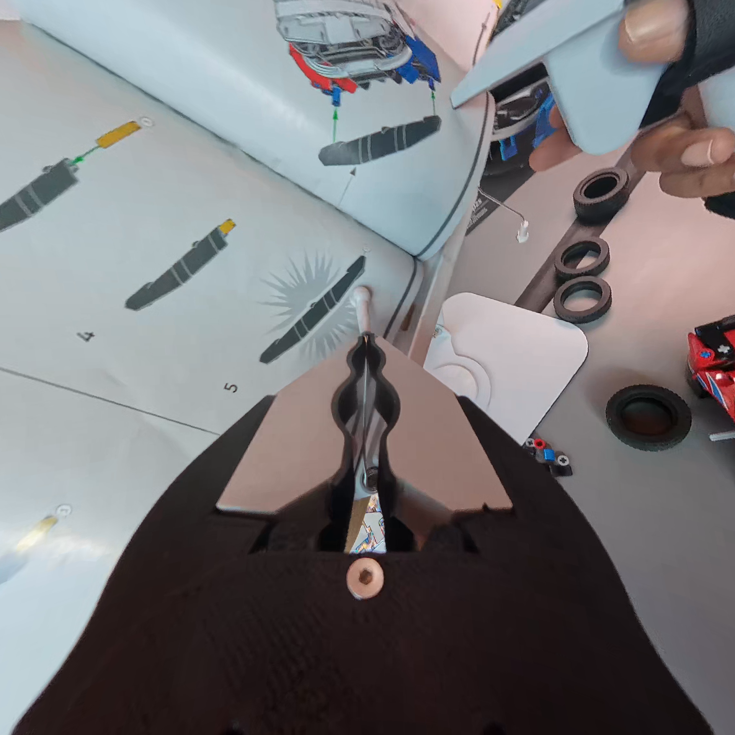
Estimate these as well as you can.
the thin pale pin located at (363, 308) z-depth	0.153 m
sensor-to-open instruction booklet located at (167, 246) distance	0.128 m
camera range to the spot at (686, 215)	0.260 m
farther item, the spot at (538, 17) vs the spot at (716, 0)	the spot at (538, 17)
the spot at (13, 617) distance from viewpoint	0.107 m
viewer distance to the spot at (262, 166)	0.141 m
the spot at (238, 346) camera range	0.141 m
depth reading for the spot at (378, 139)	0.142 m
